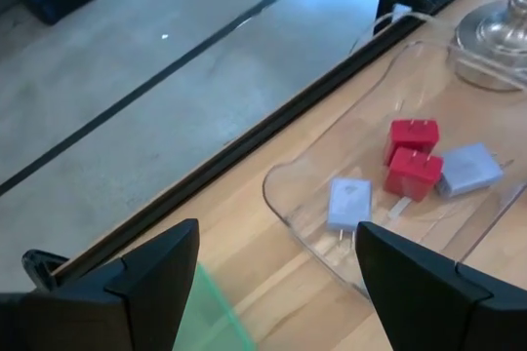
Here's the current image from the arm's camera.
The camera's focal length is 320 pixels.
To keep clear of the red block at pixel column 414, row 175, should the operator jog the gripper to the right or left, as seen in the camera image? Left
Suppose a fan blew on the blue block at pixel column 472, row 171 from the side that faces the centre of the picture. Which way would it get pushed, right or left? Right
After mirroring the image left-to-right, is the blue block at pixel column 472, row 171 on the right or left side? Left
